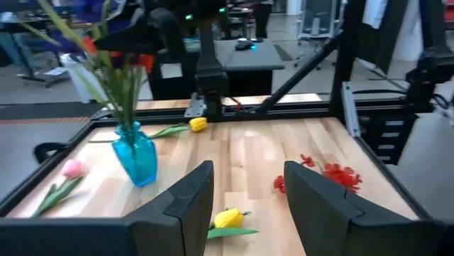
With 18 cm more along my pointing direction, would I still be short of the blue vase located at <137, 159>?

yes

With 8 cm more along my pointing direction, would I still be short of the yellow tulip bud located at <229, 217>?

yes

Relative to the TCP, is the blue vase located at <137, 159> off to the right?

no

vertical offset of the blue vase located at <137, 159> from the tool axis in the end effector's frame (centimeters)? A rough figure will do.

15 cm down

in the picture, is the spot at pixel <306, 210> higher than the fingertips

no

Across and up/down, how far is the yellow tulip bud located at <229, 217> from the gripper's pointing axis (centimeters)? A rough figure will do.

1 cm left, then 20 cm down

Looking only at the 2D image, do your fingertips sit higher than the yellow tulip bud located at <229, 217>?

yes

